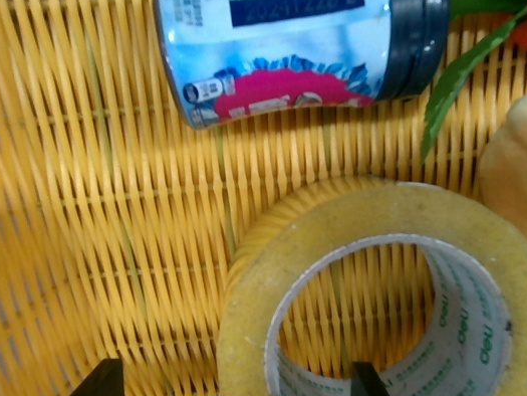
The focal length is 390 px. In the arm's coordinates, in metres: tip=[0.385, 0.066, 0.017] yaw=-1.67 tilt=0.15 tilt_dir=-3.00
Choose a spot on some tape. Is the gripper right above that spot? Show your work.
Tape: pixel (475, 373)
Spot straight below the gripper: (240, 370)
Gap right in the picture: about 0.086 m
Gap up in the picture: about 0.012 m
Picture right, in the arm's axes = (cos(yaw), sin(yaw)) = (cos(-1.67), sin(-1.67)) = (-0.099, -0.995)
Picture up, in the arm's axes = (-sin(yaw), cos(yaw)) = (0.995, -0.099)
Move = gap right * picture right + gap up * picture up = 0.086 * (-0.099, -0.995) + 0.012 * (0.995, -0.099) = (0.003, -0.087) m
Goal = tip + move = (0.385, 0.066) + (0.003, -0.087) = (0.388, -0.021) m
Length of the move = sqrt(0.003^2 + (-0.087)^2) = 0.087 m
Lined up (within 0.02 m)? 0.087 >= 0.02, so no
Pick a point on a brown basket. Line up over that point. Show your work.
Brown basket: pixel (97, 217)
Spot straight below the gripper: (240, 370)
Gap right in the picture: about -0.060 m
Gap up in the picture: about 0.063 m
Picture right, in the arm's axes = (cos(yaw), sin(yaw)) = (cos(-1.67), sin(-1.67)) = (-0.099, -0.995)
Picture up, in the arm's axes = (-sin(yaw), cos(yaw)) = (0.995, -0.099)
Move = gap right * picture right + gap up * picture up = -0.060 * (-0.099, -0.995) + 0.063 * (0.995, -0.099) = (0.069, 0.053) m
Goal = tip + move = (0.385, 0.066) + (0.069, 0.053) = (0.454, 0.119) m
Length of the move = sqrt(0.069^2 + 0.053^2) = 0.087 m
Lined up already (within 0.02 m)? 0.087 >= 0.02, so no
